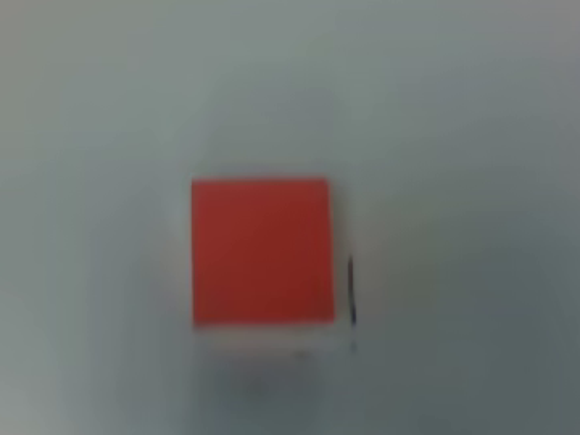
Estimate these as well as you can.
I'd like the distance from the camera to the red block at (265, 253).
272 millimetres
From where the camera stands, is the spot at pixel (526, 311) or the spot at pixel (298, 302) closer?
the spot at pixel (298, 302)
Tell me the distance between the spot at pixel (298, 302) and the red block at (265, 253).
16 millimetres
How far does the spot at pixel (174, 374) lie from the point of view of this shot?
299 millimetres
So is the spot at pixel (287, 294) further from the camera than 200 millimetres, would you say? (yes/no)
yes
